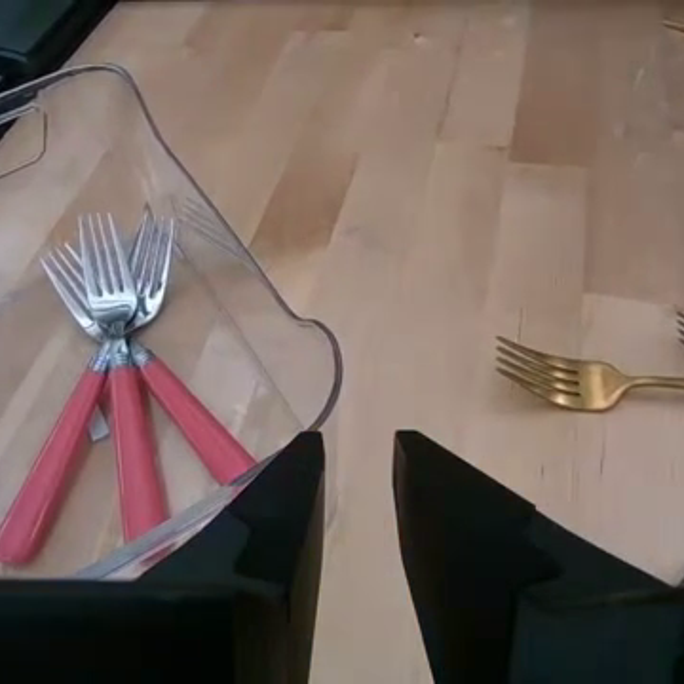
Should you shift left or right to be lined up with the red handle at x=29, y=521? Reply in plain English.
Confirmed: left.
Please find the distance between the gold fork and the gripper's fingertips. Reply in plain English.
About 210 millimeters from the gold fork.
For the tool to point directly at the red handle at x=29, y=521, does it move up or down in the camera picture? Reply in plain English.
Down, as the camera sees it.
